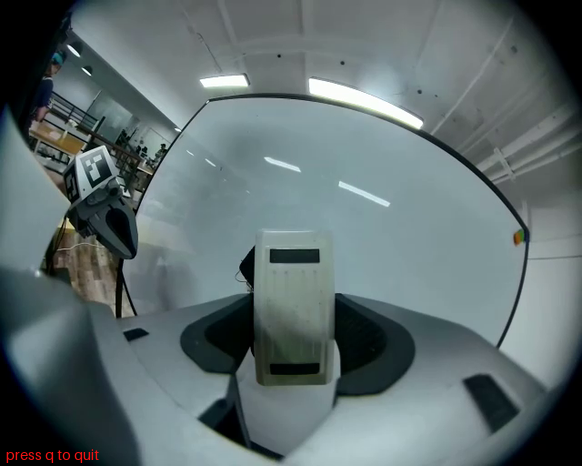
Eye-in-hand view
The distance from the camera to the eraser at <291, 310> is 0.077 m.
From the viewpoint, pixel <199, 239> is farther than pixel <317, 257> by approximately 0.175 m.
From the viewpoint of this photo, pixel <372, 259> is 0.179 m away.
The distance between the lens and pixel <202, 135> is 0.349 m.
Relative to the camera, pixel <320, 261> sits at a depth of 0.083 m.
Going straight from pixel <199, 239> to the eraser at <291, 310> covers 0.269 m.
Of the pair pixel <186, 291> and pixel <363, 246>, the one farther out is pixel <186, 291>.
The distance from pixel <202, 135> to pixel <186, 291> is 0.455 m.
